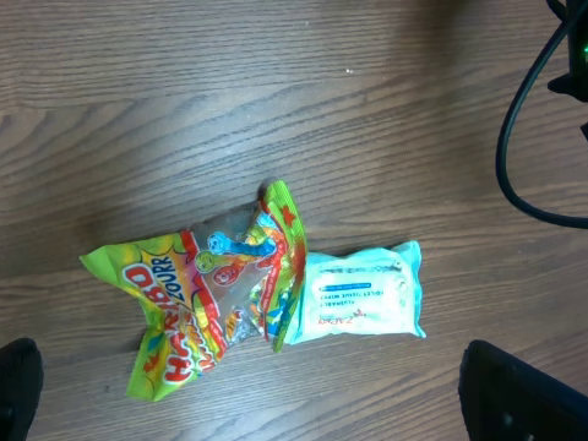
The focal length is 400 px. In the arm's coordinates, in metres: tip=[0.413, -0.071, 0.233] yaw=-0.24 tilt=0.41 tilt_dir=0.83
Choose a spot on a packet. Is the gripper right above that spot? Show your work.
Packet: at (361, 294)
Going straight down, the gripper lands at: (189, 239)
Error right in the picture ≈ 0.143 m
Error up in the picture ≈ -0.050 m
Picture right, in the arm's axes = (cos(yaw), sin(yaw)) = (cos(-0.24), sin(-0.24)) = (0.971, -0.238)
Picture up, in the arm's axes = (-sin(yaw), cos(yaw)) = (0.238, 0.971)
Move = error right · picture right + error up · picture up = 0.143 · (0.971, -0.238) + (-0.050) · (0.238, 0.971) = (0.127, -0.083) m
Goal = tip + move = (0.413, -0.071) + (0.127, -0.083) = (0.540, -0.154) m
Distance to move = √(0.127² + (-0.083)²) = 0.152 m
Lined up (within 0.02 m)? 0.152 ≥ 0.02, so no
